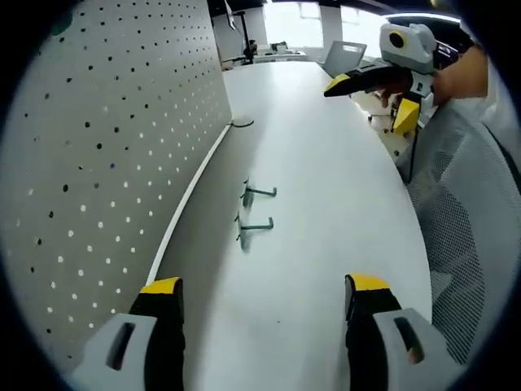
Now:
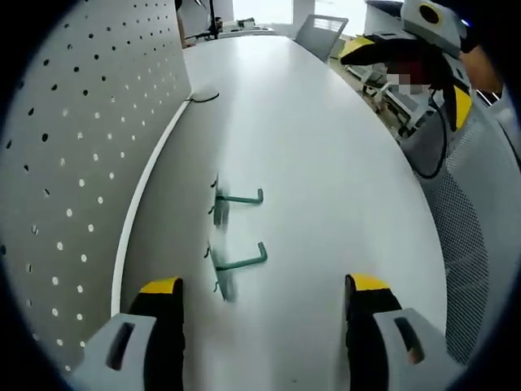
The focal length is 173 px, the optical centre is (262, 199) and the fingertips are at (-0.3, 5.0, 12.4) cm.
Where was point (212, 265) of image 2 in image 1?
[238, 225]
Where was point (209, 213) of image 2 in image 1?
[241, 198]
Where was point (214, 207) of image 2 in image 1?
[244, 194]
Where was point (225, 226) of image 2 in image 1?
[249, 208]
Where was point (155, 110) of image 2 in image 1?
[196, 126]
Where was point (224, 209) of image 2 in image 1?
[250, 198]
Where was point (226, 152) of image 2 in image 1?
[256, 164]
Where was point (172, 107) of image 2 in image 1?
[217, 130]
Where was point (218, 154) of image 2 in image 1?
[250, 164]
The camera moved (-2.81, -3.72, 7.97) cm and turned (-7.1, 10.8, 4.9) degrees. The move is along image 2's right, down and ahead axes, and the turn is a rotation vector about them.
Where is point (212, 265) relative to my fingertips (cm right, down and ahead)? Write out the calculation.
In image 1: (238, 225)
Lens distortion: small
Without the rotation = (238, 225) rotated by (7.1, -10.8, -4.9) degrees = (205, 207)
Shift in y = 207 − 265 = -58 px
Pixels from centre = 207 − 199 = 8 px
Depth = (focal length × move down − pixels from centre × move ahead) ÷ shift = (173 × (-3.72) − 8 × 7.97) ÷ (-58) = (-643.56 − 63.76) ÷ (-58) = -707.32 ÷ (-58) = 12.2 cm
Right of the camera ≈ -3.9 cm
Down from the camera ≈ 5.1 cm
From the fingertips = (right, down, depth) − fingertips = (-3.9, 5.1, 12.2) − (-0.3, 5.0, 12.4) = (-3.6, 0.1, -0.2) cm
Between the fingers? maybe
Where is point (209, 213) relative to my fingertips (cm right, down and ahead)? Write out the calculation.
In image 1: (241, 198)
Lens distortion: small
Without the rotation = (241, 198) rotated by (7.1, -10.8, -4.9) degrees = (205, 179)
Shift in y = 179 − 213 = -34 px
Pixels from centre = 179 − 199 = -20 px
Depth = (focal length × move down − pixels from centre × move ahead) ÷ shift = (173 × (-3.72) − (-20) × 7.97) ÷ (-34) = (-643.56 − (-159.4)) ÷ (-34) = -484.16 ÷ (-34) = 14.2 cm
Right of the camera ≈ -4.6 cm
Down from the camera ≈ 1.3 cm
From the fingertips = (right, down, depth) − fingertips = (-4.6, 1.3, 14.2) − (-0.3, 5.0, 12.4) = (-4.3, -3.7, 1.8) cm
Between the fingers? no
